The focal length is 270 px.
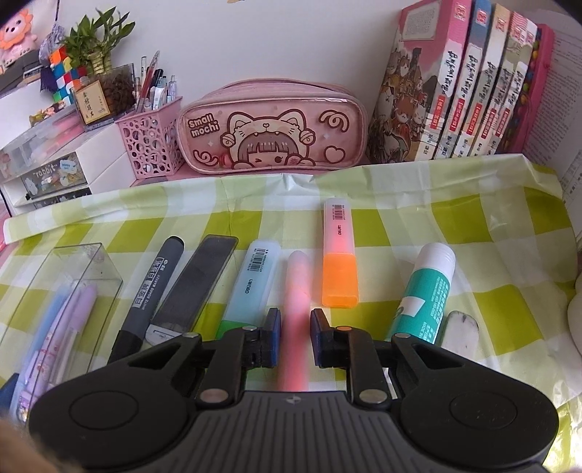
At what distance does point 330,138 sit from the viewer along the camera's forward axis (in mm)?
280

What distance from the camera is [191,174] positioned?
1.072 ft

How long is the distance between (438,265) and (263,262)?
117mm

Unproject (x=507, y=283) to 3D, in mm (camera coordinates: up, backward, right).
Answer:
(-25, -168, 174)

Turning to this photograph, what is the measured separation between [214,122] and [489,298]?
30.9 centimetres

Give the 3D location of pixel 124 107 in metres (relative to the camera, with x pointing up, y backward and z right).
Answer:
(0.200, -0.281, -0.233)

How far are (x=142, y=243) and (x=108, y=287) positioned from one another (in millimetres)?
63

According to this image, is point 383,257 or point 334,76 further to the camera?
point 334,76

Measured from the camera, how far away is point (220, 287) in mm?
190

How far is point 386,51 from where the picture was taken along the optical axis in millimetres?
266

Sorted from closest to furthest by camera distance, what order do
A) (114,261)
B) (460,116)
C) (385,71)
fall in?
(460,116) → (114,261) → (385,71)

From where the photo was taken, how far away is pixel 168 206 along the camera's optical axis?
0.871ft

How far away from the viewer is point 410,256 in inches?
7.92

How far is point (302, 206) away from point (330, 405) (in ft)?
0.710

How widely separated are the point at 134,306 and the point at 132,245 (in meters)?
0.099

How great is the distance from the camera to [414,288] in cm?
14.9

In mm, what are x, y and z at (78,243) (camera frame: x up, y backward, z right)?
(11, -243, -251)

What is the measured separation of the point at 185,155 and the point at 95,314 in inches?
8.33

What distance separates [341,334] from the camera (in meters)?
0.098

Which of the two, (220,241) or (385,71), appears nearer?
(220,241)

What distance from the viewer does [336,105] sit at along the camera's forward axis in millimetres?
255

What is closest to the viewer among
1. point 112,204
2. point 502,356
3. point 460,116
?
point 502,356

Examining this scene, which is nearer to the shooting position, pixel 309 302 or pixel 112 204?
pixel 309 302
